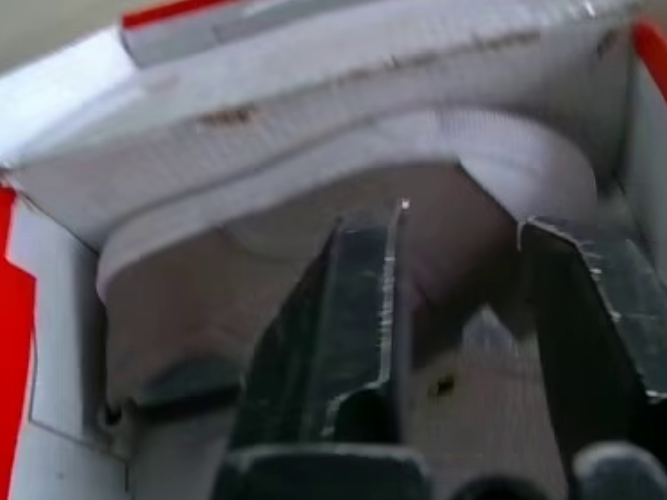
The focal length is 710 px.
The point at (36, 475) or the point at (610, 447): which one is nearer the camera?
point at (610, 447)
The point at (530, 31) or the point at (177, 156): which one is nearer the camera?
point at (530, 31)
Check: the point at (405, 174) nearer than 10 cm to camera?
Nope
